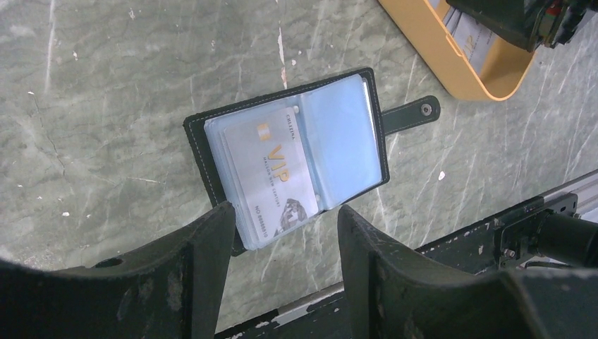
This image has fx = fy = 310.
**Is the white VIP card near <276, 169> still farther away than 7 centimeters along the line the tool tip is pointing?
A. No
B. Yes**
A

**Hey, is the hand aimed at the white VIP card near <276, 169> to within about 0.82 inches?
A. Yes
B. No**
B

